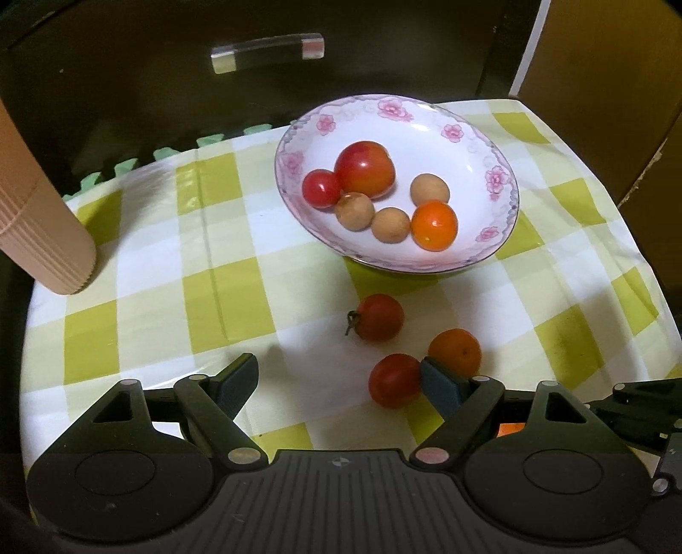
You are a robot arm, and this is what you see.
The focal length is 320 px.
Q: Which one is farther, camera-wise: the white floral bowl near (486, 144) or the stemmed tomato near (379, 318)?
A: The white floral bowl
Q: Please check if the stemmed tomato near (379, 318)'s width goes beyond 20 millimeters. (yes/no)
A: Yes
Q: If you measured straight from the white floral bowl near (486, 144) to the stemmed tomato near (379, 318) with a ruler, what would you get?
A: 181 millimeters
